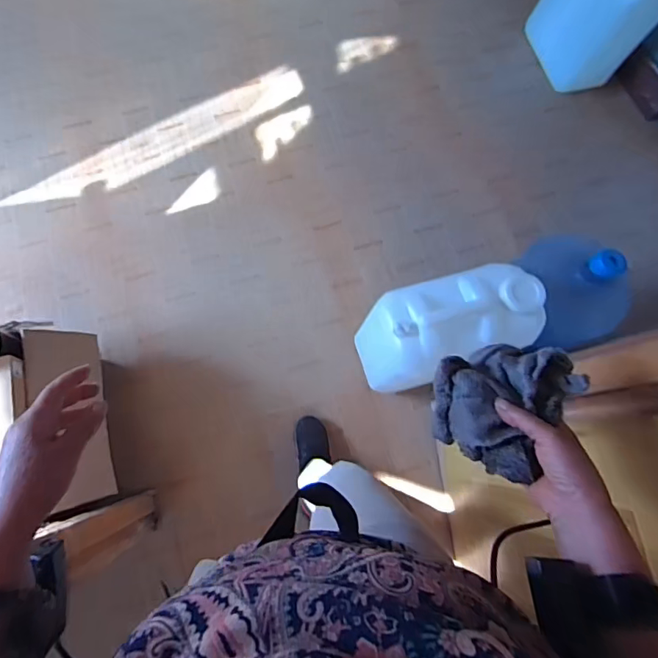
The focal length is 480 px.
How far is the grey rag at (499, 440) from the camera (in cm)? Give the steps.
Opposite edges: (433, 389), (588, 389)
True size ~ 16.5 cm
Size in pixels = 588 - 433 = 155 px
Depth = focal length * true size / size in pixels = 480 * 16.5 / 155 = 51.1 cm
